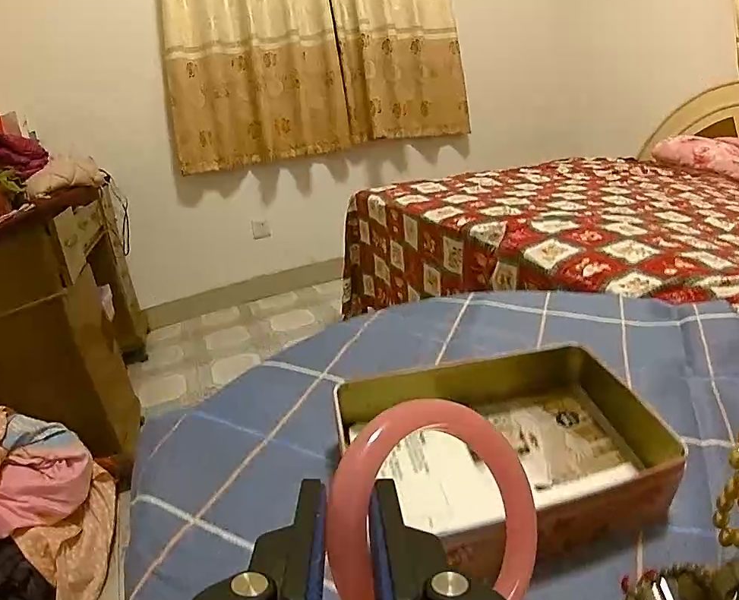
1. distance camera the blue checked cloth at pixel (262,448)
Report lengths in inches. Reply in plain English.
The z-distance from the camera to the blue checked cloth at pixel (262,448) is 12.9 inches.
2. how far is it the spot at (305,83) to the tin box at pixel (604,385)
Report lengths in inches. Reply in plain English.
Straight-line distance, the spot at (305,83) to the tin box at pixel (604,385): 82.6 inches.
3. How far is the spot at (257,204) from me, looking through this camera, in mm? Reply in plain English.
Along the camera's viewing axis, the spot at (257,204) is 2228 millimeters out.
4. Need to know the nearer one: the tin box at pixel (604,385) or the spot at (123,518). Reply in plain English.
Comparing the tin box at pixel (604,385) and the spot at (123,518), the smaller distance from the camera belongs to the tin box at pixel (604,385).
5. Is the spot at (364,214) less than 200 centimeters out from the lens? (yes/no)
Yes
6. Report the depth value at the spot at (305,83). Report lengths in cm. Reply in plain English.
Relative to the camera, the spot at (305,83) sits at a depth of 204.5 centimeters.
